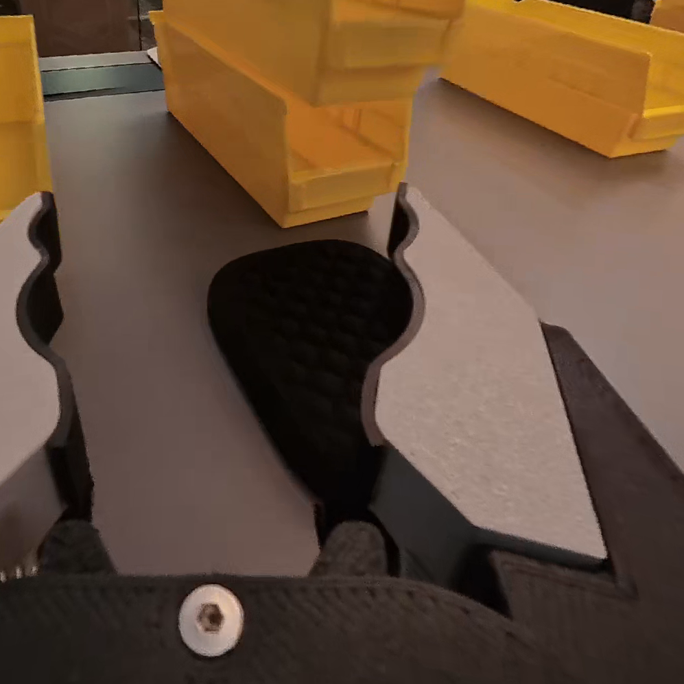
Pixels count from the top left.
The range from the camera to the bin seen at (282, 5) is 30.5 centimeters.
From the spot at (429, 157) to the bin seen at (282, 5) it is 25.7 centimeters.
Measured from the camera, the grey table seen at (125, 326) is 30.4 centimeters away.
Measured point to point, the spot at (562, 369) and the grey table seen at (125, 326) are 26.5 centimeters apart.
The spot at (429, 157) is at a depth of 53.3 centimeters.
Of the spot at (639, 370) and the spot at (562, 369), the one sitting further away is the spot at (639, 370).
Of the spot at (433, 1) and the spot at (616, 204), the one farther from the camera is the spot at (616, 204).
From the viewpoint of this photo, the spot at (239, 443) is 26.4 centimeters away.
